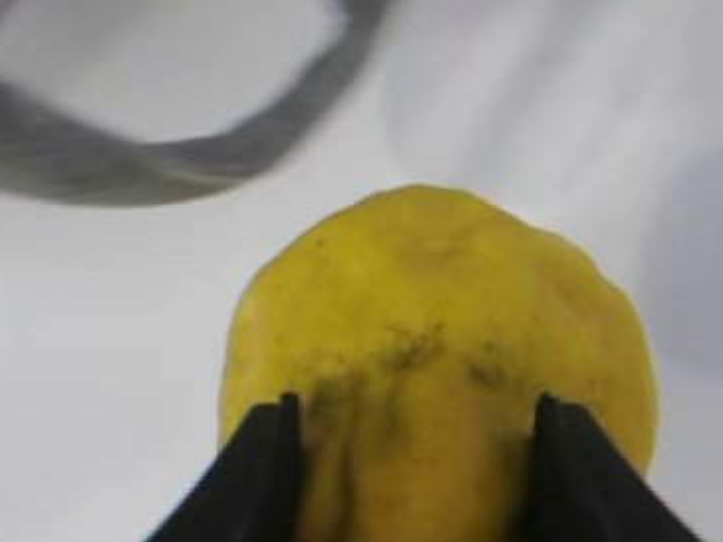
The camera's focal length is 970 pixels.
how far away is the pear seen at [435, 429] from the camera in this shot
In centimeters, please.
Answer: Around 10.7 centimeters.
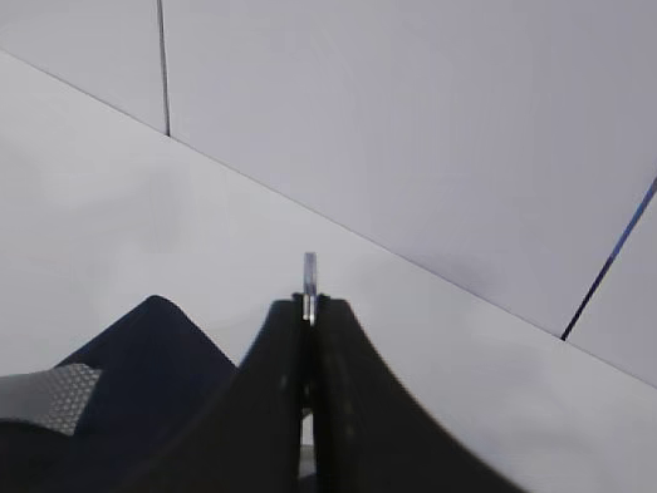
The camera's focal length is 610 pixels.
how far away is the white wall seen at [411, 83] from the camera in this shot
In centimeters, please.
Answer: Around 41.0 centimeters.
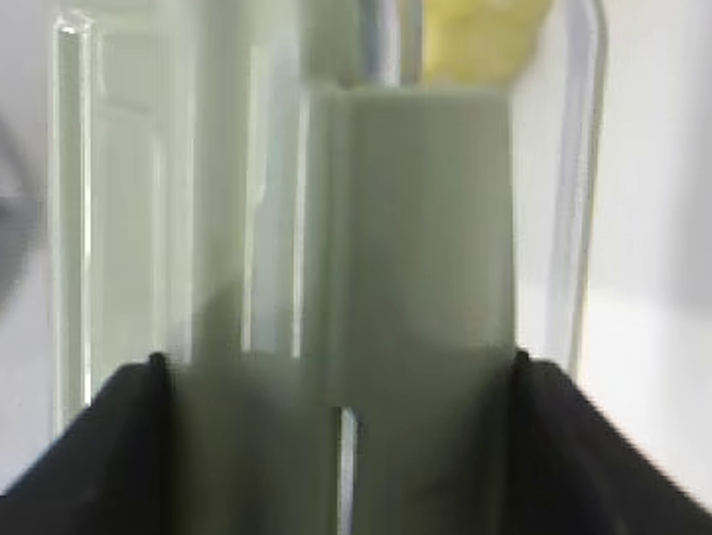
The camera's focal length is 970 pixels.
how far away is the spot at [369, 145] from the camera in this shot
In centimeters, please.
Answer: Around 9.2 centimeters.
